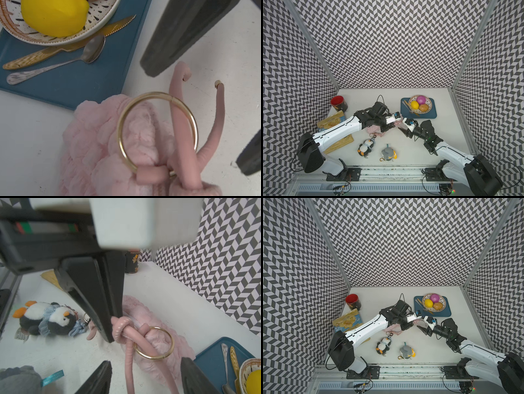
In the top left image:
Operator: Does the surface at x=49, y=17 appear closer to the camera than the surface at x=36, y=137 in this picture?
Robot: Yep.
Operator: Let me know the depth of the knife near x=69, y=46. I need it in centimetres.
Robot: 32.0
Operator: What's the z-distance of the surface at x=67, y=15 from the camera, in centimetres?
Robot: 27.7
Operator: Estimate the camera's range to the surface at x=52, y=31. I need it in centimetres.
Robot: 28.8
